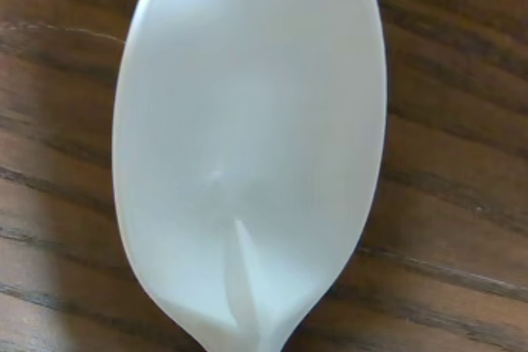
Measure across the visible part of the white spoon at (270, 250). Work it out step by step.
True span ≈ 3.6 cm
Edges: (127, 250), (351, 250)
Span in pixels = 351 - 127 = 224 px
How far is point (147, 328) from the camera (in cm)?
8.8
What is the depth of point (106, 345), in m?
0.09
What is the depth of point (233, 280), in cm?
8.2
